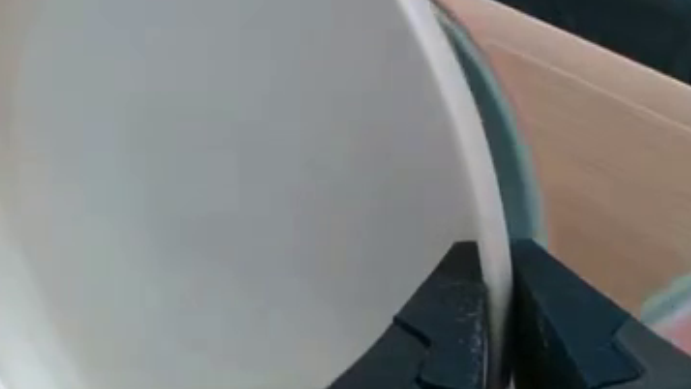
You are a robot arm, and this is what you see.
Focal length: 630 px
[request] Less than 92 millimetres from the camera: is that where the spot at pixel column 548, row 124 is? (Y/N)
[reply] N
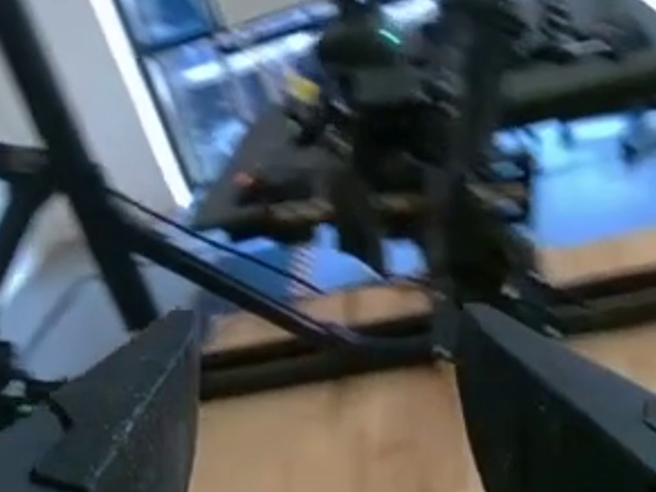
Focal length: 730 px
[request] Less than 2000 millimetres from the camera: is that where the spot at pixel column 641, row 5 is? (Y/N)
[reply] Y
